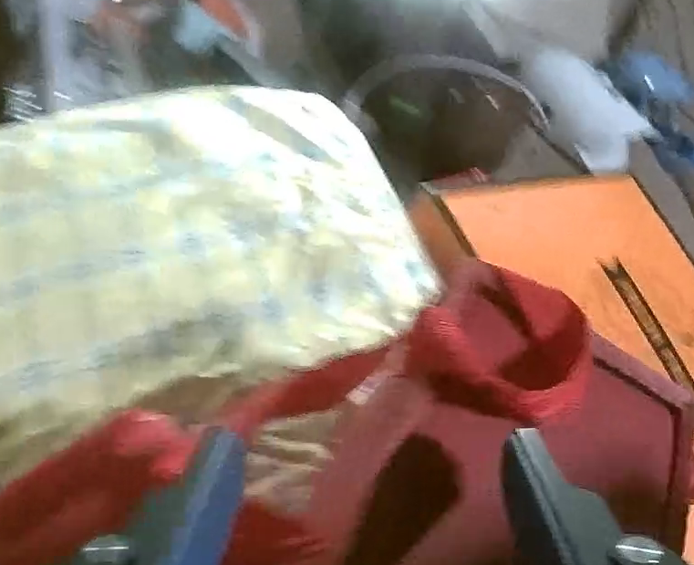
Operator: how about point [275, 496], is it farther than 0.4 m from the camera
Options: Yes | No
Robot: No
